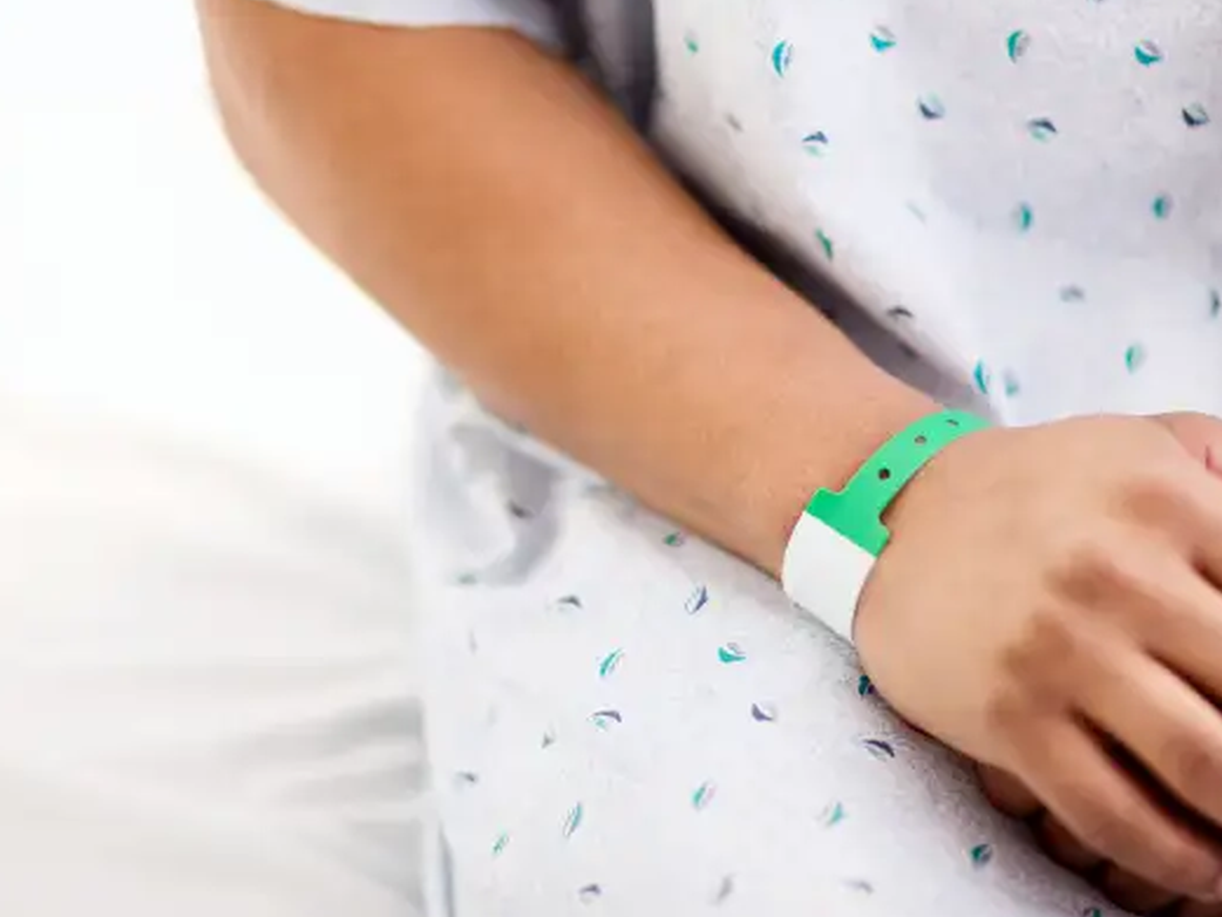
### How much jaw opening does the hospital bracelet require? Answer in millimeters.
The real width of the hospital bracelet is roughly 22 millimeters.

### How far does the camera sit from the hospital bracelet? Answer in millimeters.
The distance from the camera to the hospital bracelet comes out to 719 millimeters.

